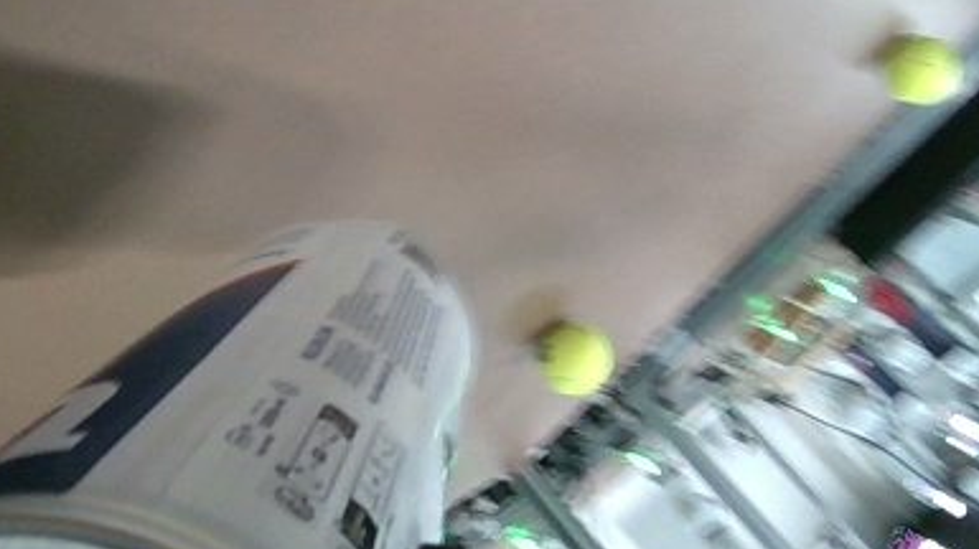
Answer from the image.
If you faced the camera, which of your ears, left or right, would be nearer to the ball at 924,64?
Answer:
left
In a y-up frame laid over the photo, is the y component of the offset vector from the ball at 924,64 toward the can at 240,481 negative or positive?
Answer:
negative
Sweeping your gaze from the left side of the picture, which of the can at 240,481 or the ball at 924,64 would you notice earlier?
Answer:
the can
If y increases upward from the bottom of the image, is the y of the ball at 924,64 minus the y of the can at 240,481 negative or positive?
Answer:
positive
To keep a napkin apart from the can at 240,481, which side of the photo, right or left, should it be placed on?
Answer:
right
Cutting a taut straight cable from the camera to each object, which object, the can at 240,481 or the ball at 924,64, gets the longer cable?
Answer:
the ball
